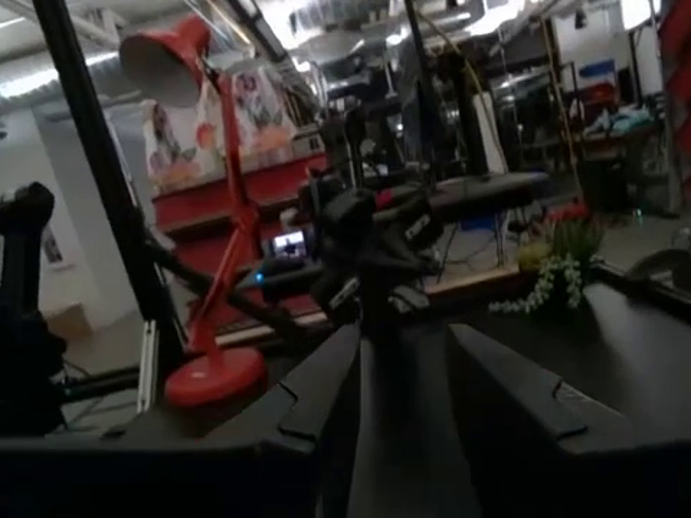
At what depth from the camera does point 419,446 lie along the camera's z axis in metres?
0.433

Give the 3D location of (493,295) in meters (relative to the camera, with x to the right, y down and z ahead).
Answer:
(0.240, 0.060, 0.753)

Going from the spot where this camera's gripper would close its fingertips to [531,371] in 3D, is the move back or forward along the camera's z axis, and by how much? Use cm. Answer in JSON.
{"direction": "back", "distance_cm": 3.0}

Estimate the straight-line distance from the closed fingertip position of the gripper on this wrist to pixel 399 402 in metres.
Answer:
0.440

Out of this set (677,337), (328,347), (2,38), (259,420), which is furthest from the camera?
(2,38)

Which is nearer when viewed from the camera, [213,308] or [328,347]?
[328,347]

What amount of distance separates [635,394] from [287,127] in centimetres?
226.1

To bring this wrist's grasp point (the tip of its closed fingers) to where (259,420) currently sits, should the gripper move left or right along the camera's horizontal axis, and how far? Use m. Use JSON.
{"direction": "left", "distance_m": 0.025}

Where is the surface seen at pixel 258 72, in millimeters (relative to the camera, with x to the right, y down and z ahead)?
(-442, -949, 2395)

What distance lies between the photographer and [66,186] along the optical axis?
415.5 cm

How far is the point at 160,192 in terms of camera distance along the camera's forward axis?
2.592 m

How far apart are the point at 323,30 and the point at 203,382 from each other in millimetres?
4449

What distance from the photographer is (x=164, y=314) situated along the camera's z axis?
0.768m

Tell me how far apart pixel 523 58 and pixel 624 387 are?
5.157m

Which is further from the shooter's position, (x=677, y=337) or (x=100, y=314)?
(x=100, y=314)

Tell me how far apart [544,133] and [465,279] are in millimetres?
4618

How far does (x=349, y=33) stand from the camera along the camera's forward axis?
450.6cm

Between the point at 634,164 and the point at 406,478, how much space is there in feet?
15.625

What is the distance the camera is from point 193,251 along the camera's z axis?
2735mm

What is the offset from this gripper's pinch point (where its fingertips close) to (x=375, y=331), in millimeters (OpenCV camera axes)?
(34, 99, 649)

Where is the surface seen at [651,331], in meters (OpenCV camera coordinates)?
(0.355, 0.084, 0.528)

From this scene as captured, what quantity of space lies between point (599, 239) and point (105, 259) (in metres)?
4.442

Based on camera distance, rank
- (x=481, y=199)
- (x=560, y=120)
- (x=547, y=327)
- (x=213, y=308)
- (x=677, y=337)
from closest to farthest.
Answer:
(x=677, y=337)
(x=547, y=327)
(x=213, y=308)
(x=481, y=199)
(x=560, y=120)

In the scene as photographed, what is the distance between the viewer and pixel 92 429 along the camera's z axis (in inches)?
29.03

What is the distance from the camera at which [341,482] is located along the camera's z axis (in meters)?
0.077

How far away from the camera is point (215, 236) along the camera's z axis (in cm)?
270.8
